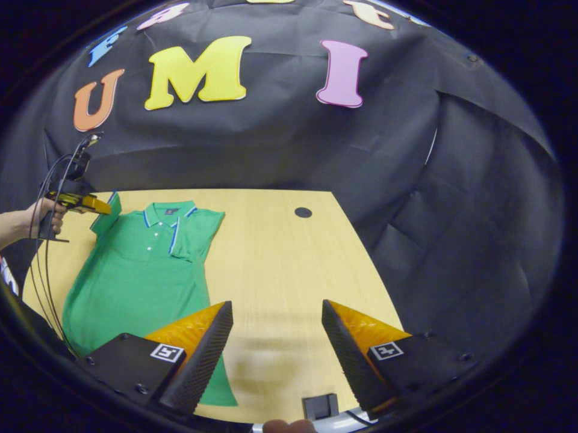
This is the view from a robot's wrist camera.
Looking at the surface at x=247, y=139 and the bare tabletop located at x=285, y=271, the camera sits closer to the bare tabletop located at x=285, y=271.
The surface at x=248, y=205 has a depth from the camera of 60.7 centimeters.
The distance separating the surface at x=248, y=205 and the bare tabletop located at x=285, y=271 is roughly 30.0 centimeters.
